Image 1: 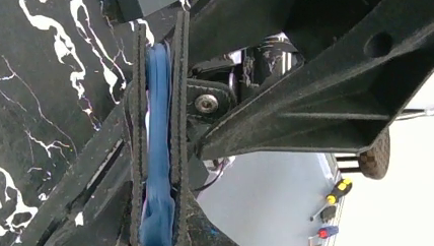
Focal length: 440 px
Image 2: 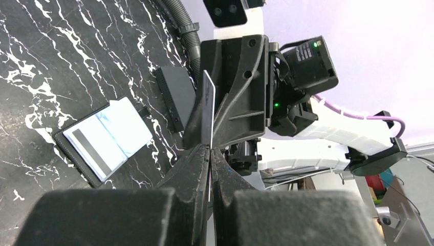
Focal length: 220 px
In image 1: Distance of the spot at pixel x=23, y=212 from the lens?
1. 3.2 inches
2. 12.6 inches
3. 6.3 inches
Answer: 2.
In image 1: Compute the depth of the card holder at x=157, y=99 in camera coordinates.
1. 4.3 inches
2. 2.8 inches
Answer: 1.
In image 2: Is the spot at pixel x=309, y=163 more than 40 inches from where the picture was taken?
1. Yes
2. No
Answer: 2.
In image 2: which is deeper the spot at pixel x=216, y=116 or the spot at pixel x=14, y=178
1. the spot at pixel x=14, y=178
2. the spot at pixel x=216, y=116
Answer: 1.
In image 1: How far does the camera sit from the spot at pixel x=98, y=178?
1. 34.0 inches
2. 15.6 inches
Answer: 2.
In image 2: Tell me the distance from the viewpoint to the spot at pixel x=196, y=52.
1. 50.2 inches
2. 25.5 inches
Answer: 2.
